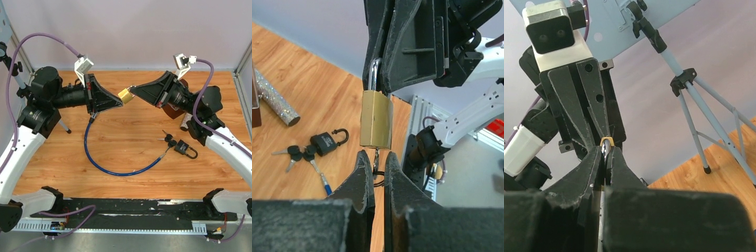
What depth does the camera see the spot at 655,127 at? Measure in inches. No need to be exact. 32 inches
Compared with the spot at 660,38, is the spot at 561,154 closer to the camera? no
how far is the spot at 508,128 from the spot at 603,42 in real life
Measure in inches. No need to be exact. 19 inches
